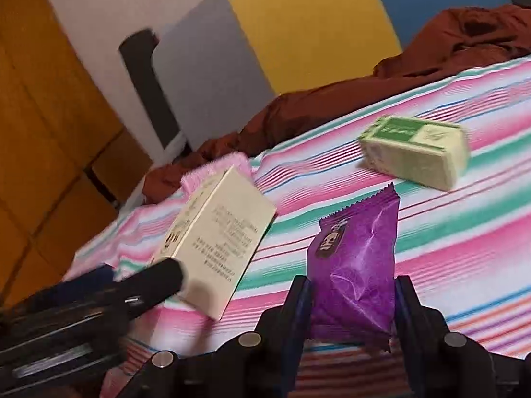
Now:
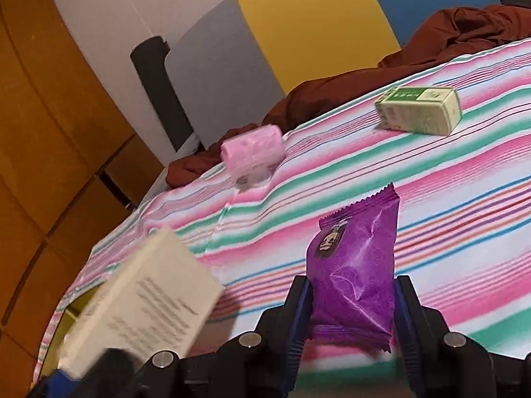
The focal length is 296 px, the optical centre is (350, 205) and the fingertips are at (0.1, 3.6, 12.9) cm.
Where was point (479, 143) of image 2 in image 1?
[491, 209]
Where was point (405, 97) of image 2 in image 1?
[397, 134]
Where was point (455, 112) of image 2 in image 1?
[461, 160]
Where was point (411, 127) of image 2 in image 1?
[404, 174]
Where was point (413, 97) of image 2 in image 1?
[407, 135]
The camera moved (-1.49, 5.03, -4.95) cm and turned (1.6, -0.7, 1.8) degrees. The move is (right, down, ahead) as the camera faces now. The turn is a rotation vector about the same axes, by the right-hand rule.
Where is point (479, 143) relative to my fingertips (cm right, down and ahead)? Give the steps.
Same point in image 1: (491, 209)
Lens distortion: too large to triangulate
Depth by eye ≈ 20.1 cm
Right of the camera ≈ 9.6 cm
Down from the camera ≈ -4.6 cm
Offset = (right, down, depth) - fingertips = (9.6, -4.6, 20.1) - (0.1, 3.6, 12.9) = (9.5, -8.2, 7.2) cm
Between the fingers? no
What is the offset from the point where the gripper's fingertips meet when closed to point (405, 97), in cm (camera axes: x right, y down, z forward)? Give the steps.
Same point in image 1: (397, 134)
Lens distortion: too large to triangulate
Depth by eye ≈ 23.8 cm
Right of the camera ≈ 4.7 cm
Down from the camera ≈ -9.2 cm
Offset = (right, down, depth) - fingertips = (4.7, -9.2, 23.8) - (0.1, 3.6, 12.9) = (4.6, -12.8, 10.9) cm
Between the fingers? no
